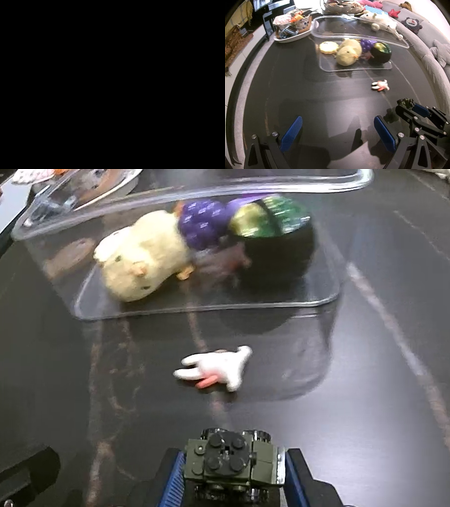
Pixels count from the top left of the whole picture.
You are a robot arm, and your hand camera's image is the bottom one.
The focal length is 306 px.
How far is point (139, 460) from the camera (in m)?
0.163
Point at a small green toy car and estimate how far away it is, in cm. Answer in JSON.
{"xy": [230, 466], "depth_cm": 9.9}
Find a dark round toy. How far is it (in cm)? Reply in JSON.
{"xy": [277, 242], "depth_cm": 17.6}
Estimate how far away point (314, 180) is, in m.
0.125
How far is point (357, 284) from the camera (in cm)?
21.6
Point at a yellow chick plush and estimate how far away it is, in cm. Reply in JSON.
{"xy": [143, 260], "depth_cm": 19.6}
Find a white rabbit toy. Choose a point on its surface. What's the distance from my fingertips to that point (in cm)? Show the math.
Where the fingertips would meet: pixel (236, 458), depth: about 12.9 cm
White rabbit toy: pixel (215, 369), depth: about 17.2 cm
Ahead = object depth - fingertip depth = 17.2 - 12.9 = 4.3 cm
Right of the fingertips: about -1.1 cm
Down from the fingertips: about -3.9 cm
Distance = sqrt(ahead^2 + right^2 + down^2) = sqrt(4.3^2 + (-1.1)^2 + (-3.9)^2) = 5.9 cm
